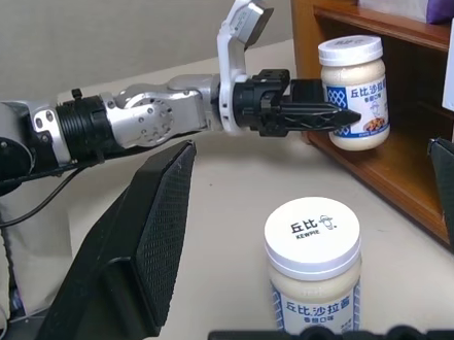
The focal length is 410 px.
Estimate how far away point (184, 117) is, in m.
0.382
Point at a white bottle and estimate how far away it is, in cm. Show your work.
Location: (311, 233)
Edge pixels: (269, 267), (360, 263)
Apparent span = √((360 - 269)² + (267 - 263)²) = 91 px
Actual span ≈ 5.2 cm
Distance from the camera = focal length × actual span / apparent span = 410 × 5.2 / 91 = 23.4 cm
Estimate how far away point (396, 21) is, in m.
0.330
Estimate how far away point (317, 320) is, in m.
0.230
